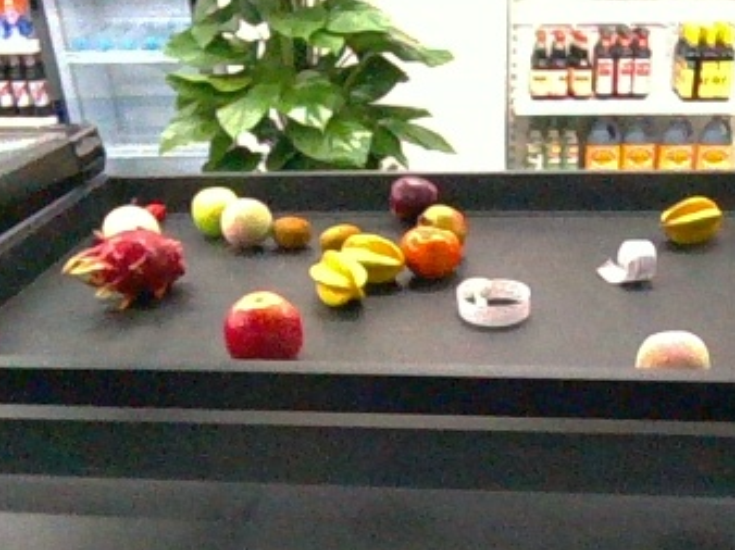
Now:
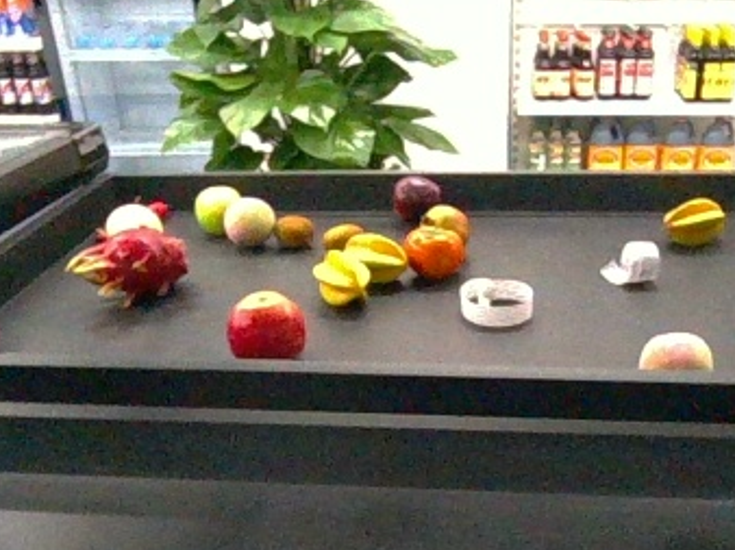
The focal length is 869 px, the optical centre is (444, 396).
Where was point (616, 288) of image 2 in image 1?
[613, 286]
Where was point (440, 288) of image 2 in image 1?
[436, 287]
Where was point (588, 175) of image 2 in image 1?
[585, 174]
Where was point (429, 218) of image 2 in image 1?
[426, 218]
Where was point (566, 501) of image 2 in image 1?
[563, 500]
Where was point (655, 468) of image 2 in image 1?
[652, 466]
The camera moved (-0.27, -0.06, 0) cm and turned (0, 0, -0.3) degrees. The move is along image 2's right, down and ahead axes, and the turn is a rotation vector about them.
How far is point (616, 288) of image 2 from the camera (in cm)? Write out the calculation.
Match in image 1: (613, 286)
Lens distortion: small
Corrected for the turn = (613, 286) rotated by (0, 0, 0.3) degrees = (614, 287)
Shift in x = 614 − 616 = -2 px, too small to triangulate
Depth by eye ≈ 122.4 cm
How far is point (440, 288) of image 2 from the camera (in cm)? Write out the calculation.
Match in image 1: (436, 287)
Lens distortion: small
Corrected for the turn = (436, 287) rotated by (0, 0, 0.3) degrees = (437, 287)
Shift in x = 437 − 440 = -3 px, too small to triangulate
Depth by eye ≈ 123.2 cm
